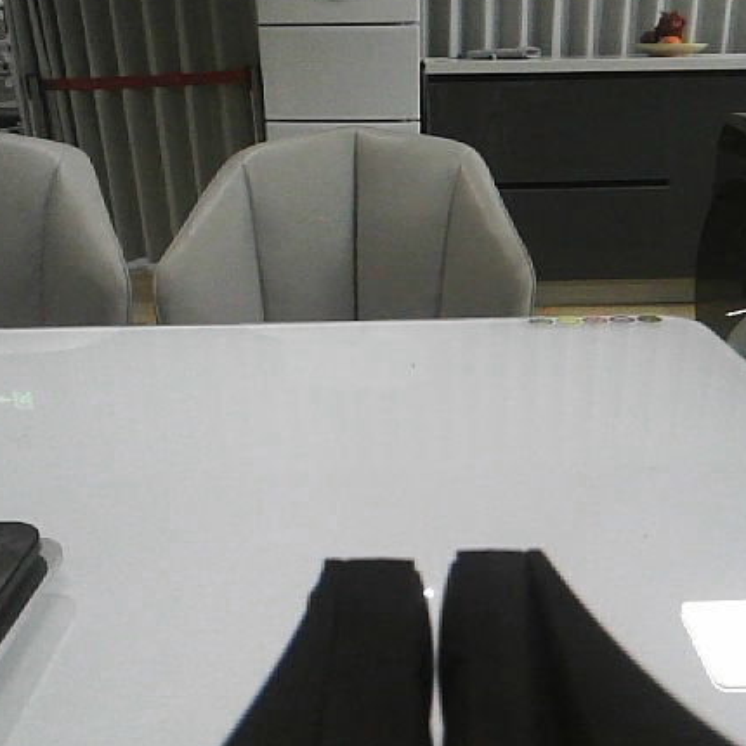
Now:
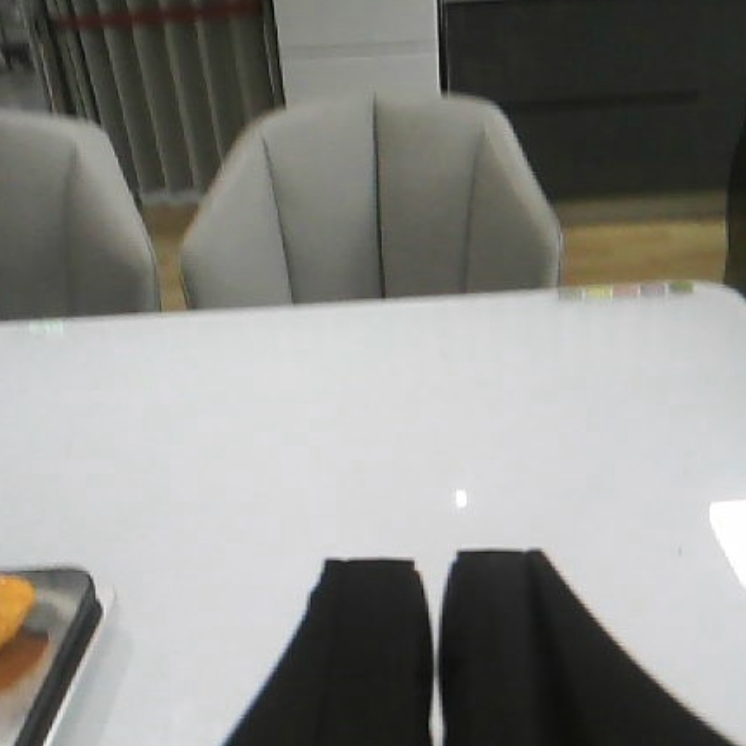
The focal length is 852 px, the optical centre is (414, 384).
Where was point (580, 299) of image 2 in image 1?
[551, 326]
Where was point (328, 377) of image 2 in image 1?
[297, 379]
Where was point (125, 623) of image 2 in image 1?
[70, 589]
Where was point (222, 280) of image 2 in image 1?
[196, 305]
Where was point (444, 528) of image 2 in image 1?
[408, 510]
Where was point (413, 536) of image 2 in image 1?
[376, 517]
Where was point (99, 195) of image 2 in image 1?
[77, 213]
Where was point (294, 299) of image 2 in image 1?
[267, 321]
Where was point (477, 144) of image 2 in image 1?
[454, 182]
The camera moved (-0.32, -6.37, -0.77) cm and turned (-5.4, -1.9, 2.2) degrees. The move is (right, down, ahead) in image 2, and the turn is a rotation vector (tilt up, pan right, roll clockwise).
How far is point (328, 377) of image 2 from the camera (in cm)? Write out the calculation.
Same point in image 1: (297, 379)
Lens distortion: small
Corrected for the turn = (297, 379) rotated by (5.4, 1.9, -2.2) degrees = (324, 303)
Disparity in y = 303 - 377 = -74 px
Pixels from centre = 303 - 384 = -81 px
Depth = (focal length * move down - pixels from centre * move ahead) / disparity = (852 * (-6.37) - (-81) * (-0.77)) / (-74) = (-5427.24 - 62.37) / (-74) = -5489.61 / (-74) = 74.2 cm
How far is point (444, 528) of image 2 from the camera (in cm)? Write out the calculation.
Same point in image 1: (408, 510)
Lens distortion: small
Corrected for the turn = (408, 510) rotated by (5.4, 1.9, -2.2) degrees = (439, 428)
Disparity in y = 428 - 528 = -100 px
Pixels from centre = 428 - 384 = 44 px
Depth = (focal length * move down - pixels from centre * move ahead) / disparity = (852 * (-6.37) - 44 * (-0.77)) / (-100) = (-5427.24 - (-33.88)) / (-100) = -5393.36 / (-100) = 53.9 cm
